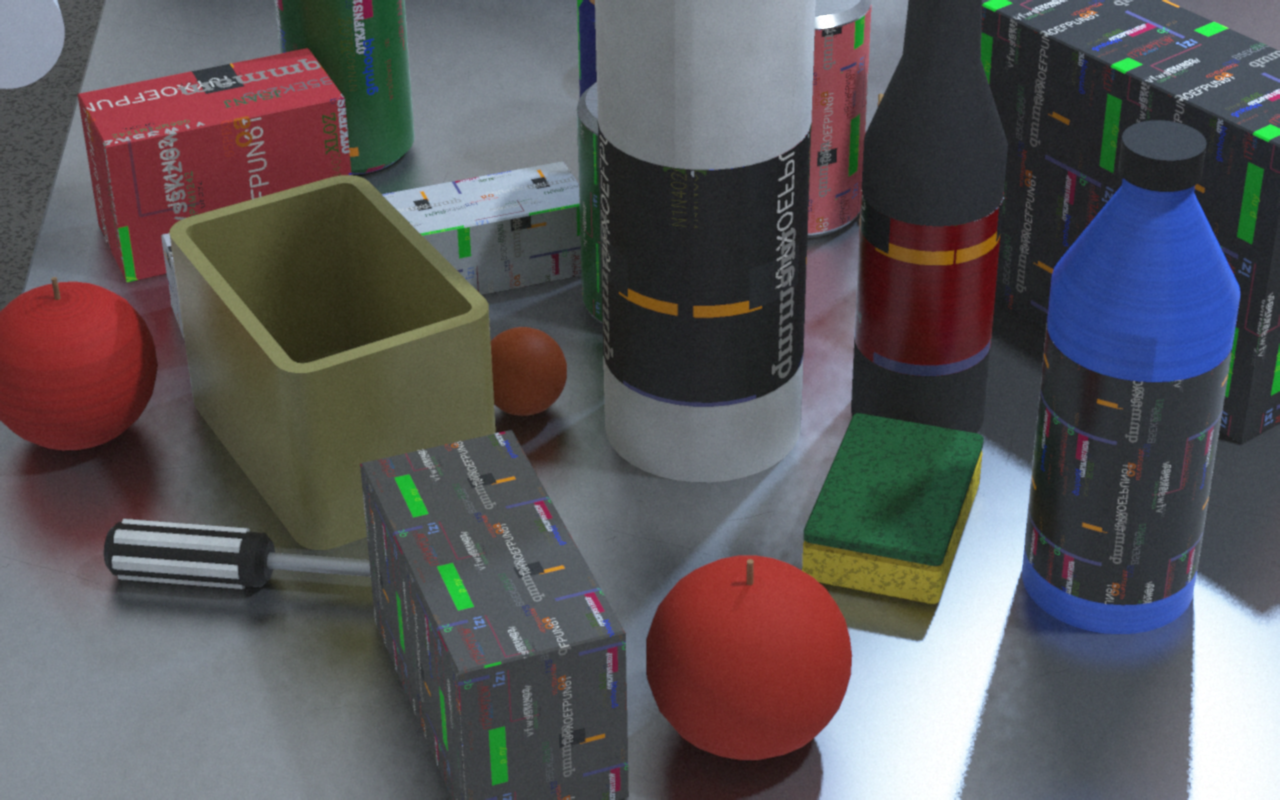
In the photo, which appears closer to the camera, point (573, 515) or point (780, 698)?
point (780, 698)

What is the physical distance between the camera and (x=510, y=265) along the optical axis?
1164 millimetres

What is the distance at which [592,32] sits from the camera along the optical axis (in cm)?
118.7

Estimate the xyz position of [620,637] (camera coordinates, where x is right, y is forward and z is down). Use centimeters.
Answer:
(-0.7, 83.8, 8.3)

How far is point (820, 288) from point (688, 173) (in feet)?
0.751

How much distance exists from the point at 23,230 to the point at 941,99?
1.854 metres

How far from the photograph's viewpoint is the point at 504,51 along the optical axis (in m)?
1.384

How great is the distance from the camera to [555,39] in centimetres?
139.5

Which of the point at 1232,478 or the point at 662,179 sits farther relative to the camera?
the point at 1232,478

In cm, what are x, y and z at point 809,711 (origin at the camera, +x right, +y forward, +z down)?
(6.1, 86.6, 11.2)

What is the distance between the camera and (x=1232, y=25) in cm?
140.1

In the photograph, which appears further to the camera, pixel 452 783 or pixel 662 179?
pixel 662 179

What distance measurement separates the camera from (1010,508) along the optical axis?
1024mm

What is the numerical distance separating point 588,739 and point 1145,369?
24.5cm

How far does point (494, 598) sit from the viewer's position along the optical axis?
852 mm

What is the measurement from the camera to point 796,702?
861 mm

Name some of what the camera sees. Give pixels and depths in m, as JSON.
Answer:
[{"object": "box", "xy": [206, 146], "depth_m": 1.159}, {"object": "screwdriver", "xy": [207, 555], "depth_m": 0.973}]

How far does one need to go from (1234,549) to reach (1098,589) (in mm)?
87
